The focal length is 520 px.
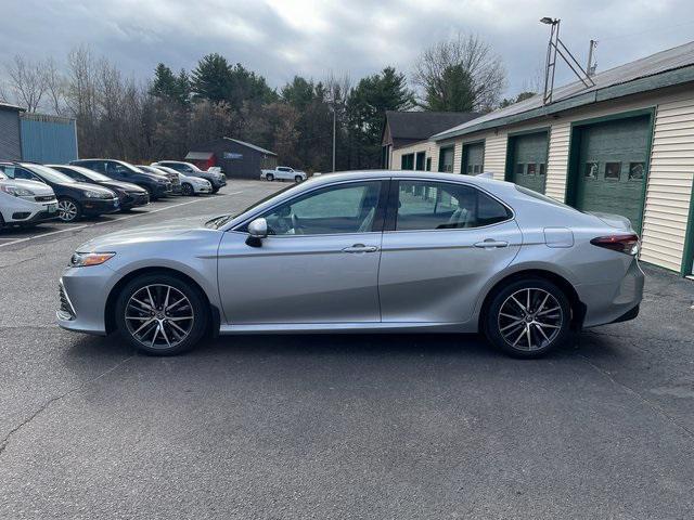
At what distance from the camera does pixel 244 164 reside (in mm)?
58844

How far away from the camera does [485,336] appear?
474 centimetres

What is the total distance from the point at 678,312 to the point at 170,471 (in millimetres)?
5746

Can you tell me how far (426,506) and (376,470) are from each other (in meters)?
0.37

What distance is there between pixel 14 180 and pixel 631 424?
481 inches

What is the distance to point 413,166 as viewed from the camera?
33750mm

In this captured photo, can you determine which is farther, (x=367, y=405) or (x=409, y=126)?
(x=409, y=126)

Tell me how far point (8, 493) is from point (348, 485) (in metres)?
1.67

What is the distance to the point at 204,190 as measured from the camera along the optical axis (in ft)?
92.2

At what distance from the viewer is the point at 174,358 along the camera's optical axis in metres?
4.36

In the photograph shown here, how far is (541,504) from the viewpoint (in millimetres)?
2539

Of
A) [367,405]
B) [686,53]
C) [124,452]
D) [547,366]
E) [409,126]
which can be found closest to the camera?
[124,452]

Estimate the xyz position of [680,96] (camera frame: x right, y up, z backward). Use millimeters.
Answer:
(5090, 2491, -7945)

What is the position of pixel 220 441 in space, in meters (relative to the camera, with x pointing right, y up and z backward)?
(-0.75, -1.07, -3.08)

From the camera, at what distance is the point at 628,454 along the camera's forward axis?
117 inches

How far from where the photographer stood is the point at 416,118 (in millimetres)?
47156

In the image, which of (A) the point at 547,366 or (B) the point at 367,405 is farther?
(A) the point at 547,366

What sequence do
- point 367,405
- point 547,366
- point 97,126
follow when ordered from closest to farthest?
point 367,405 < point 547,366 < point 97,126

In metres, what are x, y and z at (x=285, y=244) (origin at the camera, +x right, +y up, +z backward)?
(-0.50, 0.13, -4.28)

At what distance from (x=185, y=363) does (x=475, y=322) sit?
7.96 ft

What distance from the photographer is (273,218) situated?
438 centimetres

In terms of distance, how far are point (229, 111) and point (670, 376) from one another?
7358 cm

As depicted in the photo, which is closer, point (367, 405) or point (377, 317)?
point (367, 405)
